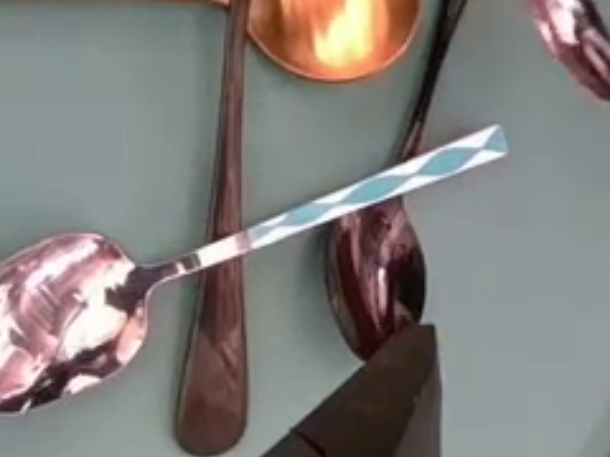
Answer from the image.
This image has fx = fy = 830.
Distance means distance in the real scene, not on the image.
The vector from point (44, 133) to point (499, 318) has a length of 15.9cm.
The distance between the lens and point (499, 318) is 28.4cm.
The depth of point (418, 138) is 26.8cm.
The distance from the camera to point (174, 145) is 23.1cm.
Point (44, 133) sits 21.6cm from the camera.
